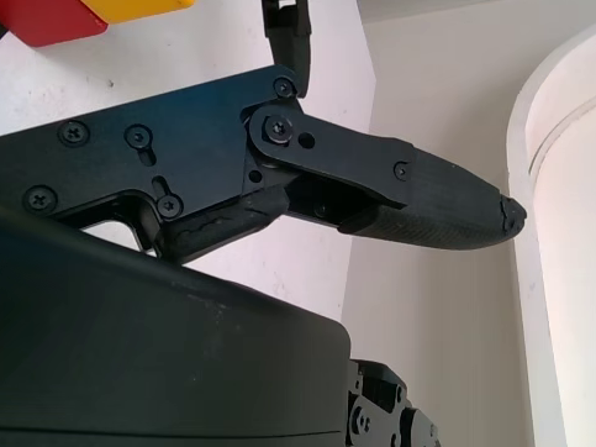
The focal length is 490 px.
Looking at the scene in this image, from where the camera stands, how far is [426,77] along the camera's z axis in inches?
60.24

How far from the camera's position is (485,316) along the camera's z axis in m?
1.031

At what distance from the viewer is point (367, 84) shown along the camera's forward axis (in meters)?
0.955

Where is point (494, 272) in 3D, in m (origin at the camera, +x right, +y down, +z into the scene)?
(0.442, 0.110, 1.083)

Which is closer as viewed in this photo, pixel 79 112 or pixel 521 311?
pixel 79 112

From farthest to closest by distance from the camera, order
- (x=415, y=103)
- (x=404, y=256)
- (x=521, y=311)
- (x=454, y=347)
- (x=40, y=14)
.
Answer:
(x=415, y=103)
(x=404, y=256)
(x=454, y=347)
(x=521, y=311)
(x=40, y=14)

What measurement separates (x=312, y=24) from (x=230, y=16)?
0.249 meters

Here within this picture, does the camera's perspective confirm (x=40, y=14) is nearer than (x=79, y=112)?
Yes

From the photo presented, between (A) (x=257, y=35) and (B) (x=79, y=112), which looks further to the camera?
(A) (x=257, y=35)

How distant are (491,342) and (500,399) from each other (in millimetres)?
114

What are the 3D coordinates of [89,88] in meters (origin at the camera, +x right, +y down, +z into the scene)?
(-0.116, -0.075, 0.269)

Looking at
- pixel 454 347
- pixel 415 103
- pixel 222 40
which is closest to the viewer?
pixel 222 40

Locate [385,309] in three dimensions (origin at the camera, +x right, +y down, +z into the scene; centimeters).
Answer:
(20.3, 19.8, 112.5)

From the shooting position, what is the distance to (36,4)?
0.202m

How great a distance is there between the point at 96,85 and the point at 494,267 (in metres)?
1.003

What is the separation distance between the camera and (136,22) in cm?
30.6

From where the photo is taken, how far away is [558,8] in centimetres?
153.0

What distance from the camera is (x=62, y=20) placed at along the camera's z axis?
0.211 metres

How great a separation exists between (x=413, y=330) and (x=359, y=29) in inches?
25.32

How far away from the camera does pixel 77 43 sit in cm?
26.0

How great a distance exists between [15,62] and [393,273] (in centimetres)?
103.2

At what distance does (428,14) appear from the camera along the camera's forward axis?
5.709 ft

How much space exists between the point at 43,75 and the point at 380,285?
100.6 centimetres
